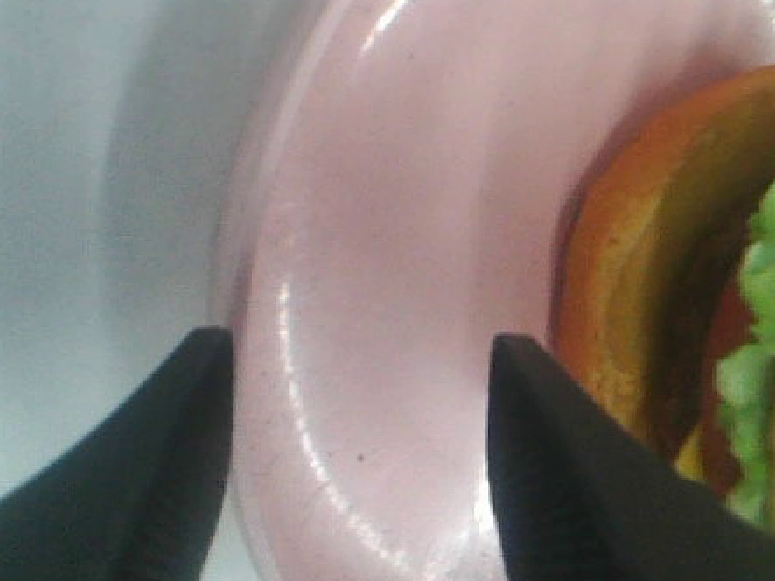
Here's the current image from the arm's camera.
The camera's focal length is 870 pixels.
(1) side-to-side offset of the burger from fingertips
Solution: 2.7 inches to the right
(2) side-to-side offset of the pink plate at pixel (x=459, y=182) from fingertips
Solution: 0.7 inches to the right
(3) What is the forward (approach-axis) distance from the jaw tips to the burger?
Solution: ~1.2 inches
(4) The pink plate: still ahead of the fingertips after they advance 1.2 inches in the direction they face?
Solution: yes
